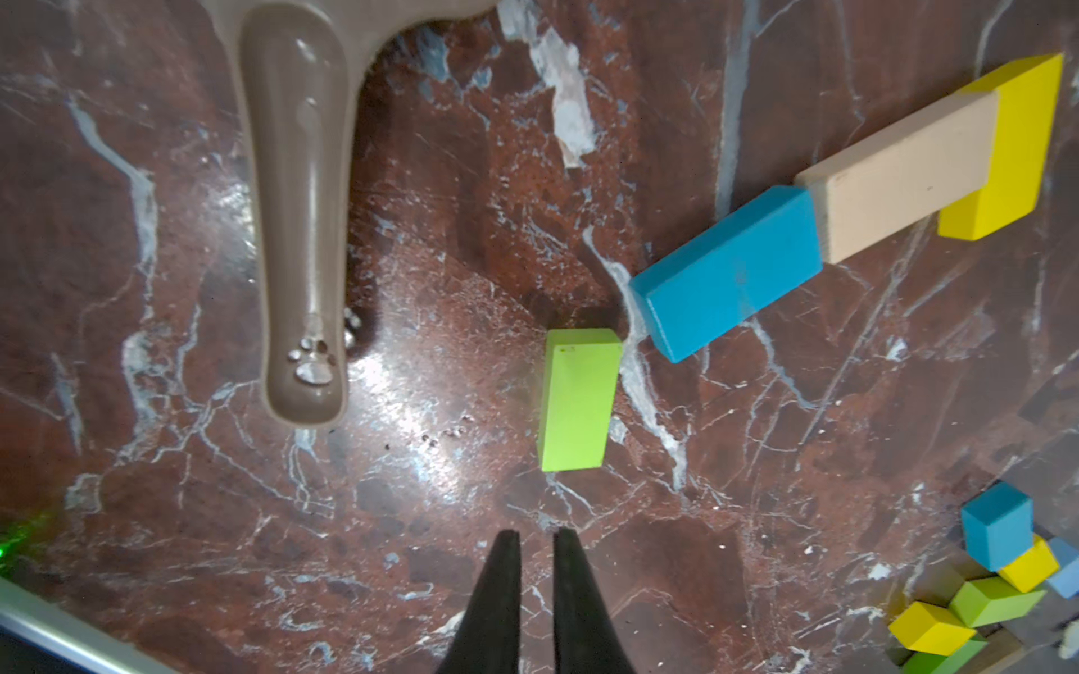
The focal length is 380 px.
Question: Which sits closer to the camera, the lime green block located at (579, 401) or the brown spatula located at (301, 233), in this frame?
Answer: the brown spatula

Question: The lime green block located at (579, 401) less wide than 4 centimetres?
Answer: yes

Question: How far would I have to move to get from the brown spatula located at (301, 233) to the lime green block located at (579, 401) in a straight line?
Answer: 9.4 centimetres

